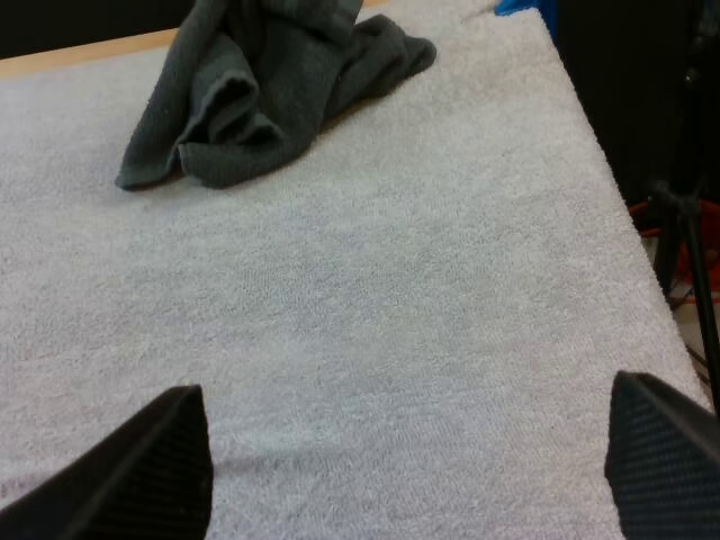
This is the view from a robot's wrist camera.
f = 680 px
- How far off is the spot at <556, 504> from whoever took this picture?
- The depth is 12.5 inches.
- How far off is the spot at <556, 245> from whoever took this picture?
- The depth is 16.5 inches.
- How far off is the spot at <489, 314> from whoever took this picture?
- The depth is 15.5 inches.
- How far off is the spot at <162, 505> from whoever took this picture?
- The depth is 3.6 inches.
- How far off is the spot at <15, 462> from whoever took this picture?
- The depth is 15.1 inches.
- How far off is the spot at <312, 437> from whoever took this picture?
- The depth is 14.2 inches.
